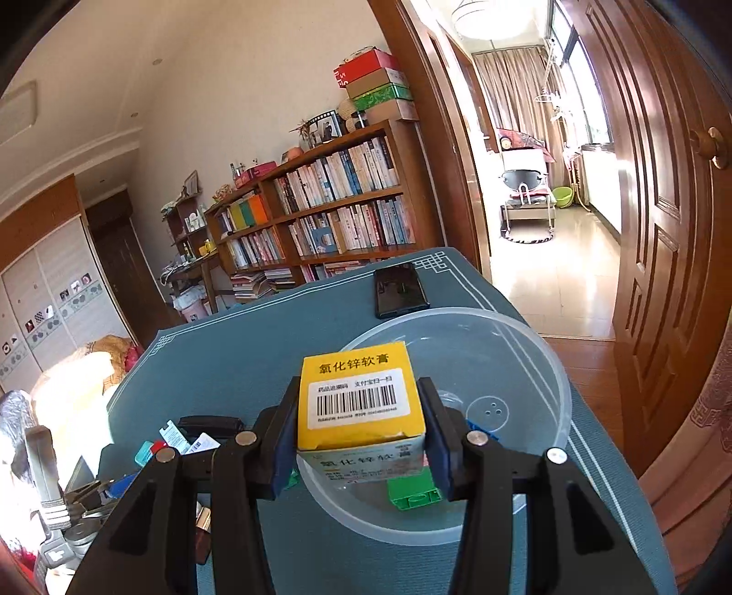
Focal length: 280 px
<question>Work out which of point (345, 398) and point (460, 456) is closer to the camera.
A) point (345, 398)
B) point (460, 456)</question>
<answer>B) point (460, 456)</answer>
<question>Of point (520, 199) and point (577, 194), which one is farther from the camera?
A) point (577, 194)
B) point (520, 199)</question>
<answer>A) point (577, 194)</answer>
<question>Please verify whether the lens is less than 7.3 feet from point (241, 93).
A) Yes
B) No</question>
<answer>A) Yes</answer>
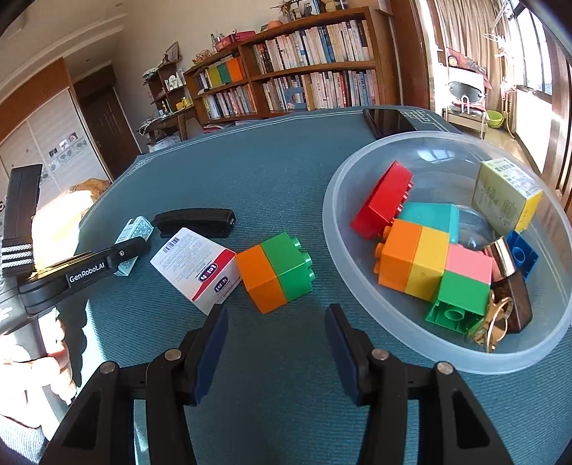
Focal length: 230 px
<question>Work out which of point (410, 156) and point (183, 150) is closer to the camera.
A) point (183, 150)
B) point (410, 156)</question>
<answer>B) point (410, 156)</answer>
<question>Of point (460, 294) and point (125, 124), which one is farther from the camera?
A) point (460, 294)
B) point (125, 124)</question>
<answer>B) point (125, 124)</answer>
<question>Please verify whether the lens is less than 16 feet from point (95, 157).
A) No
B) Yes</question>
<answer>B) Yes</answer>
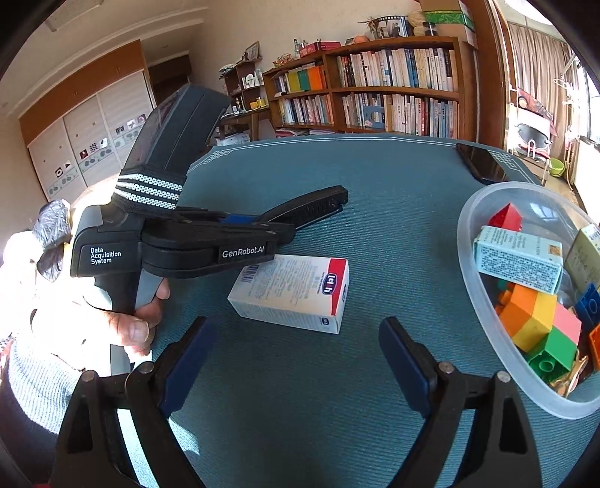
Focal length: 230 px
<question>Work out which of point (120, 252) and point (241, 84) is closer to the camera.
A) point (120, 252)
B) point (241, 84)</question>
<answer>A) point (120, 252)</answer>
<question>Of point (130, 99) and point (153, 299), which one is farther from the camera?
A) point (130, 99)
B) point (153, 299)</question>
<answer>A) point (130, 99)</answer>
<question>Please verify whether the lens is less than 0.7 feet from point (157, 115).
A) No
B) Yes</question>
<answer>B) Yes</answer>
